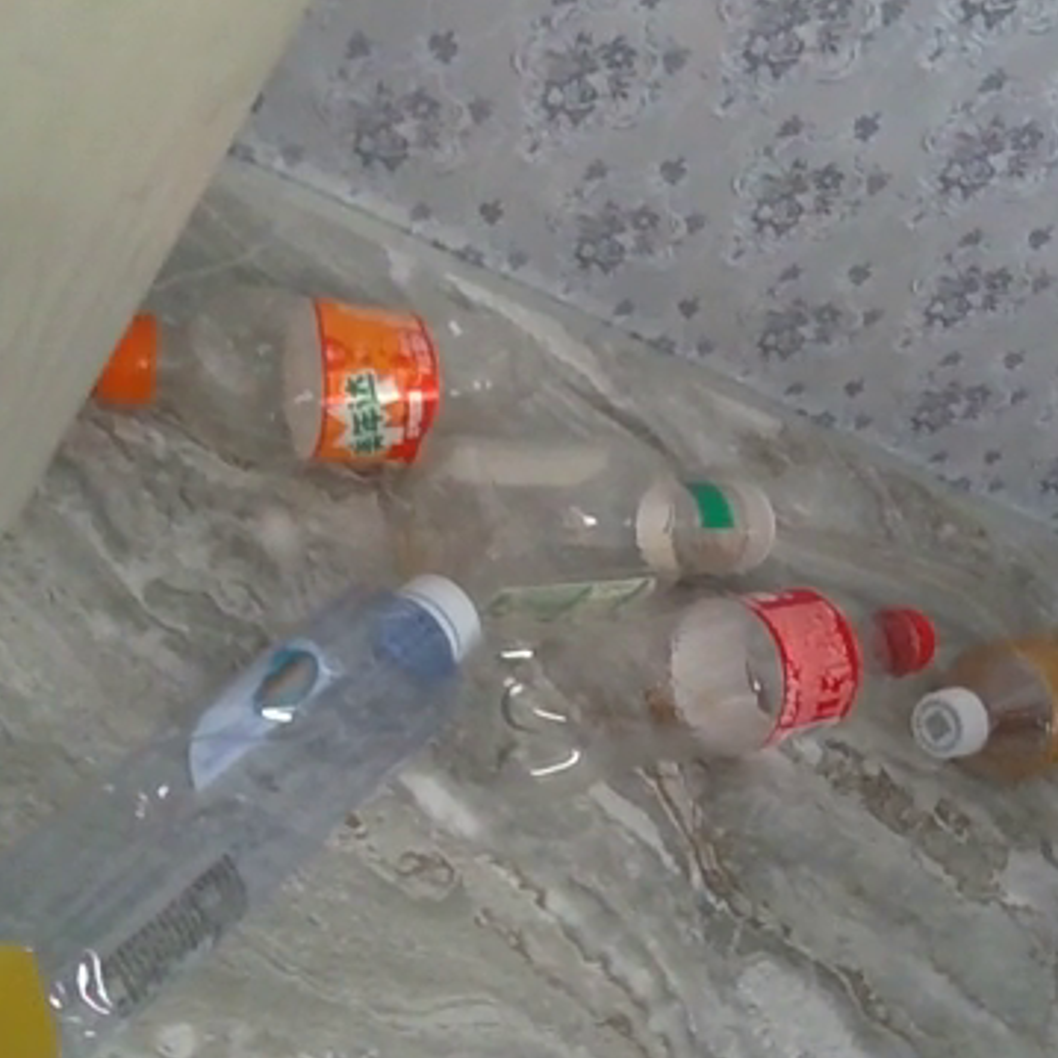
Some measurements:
If crop_x is updated from the amber bottle at x=1053, y=702's center x to the orange-labelled bottle at x=331, y=375's center x, does the crop move toward the right or left? Left
To increase the gap between the blue-labelled bottle at x=231, y=800 and the green-banded bottle at x=638, y=523 by moving only the blue-labelled bottle at x=231, y=800, do I sweep it right or left in the image? Left
If the items were listed from top to bottom as they appear in the image, would the amber bottle at x=1053, y=702 come before the orange-labelled bottle at x=331, y=375? No
If the image were rotated 90 degrees clockwise, would the orange-labelled bottle at x=331, y=375 be below or above the amber bottle at x=1053, y=702? Above
Would the blue-labelled bottle at x=231, y=800 be in the half of this photo touching the neighbouring image if the neighbour went on the left? Yes
If this were one lens of a stereo pair, which would show the smaller disparity between left and right images: the amber bottle at x=1053, y=702 or the blue-labelled bottle at x=231, y=800? The amber bottle
